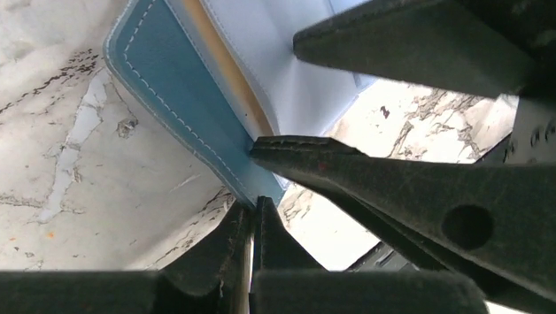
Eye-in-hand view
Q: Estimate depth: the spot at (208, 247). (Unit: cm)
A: 9.2 cm
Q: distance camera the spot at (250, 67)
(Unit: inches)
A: 4.8 in
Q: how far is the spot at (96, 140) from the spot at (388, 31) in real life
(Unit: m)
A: 0.096 m
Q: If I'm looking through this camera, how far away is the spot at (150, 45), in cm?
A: 9.2 cm
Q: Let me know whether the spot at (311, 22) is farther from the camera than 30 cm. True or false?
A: false
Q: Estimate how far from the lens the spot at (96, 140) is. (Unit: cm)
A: 12.3 cm
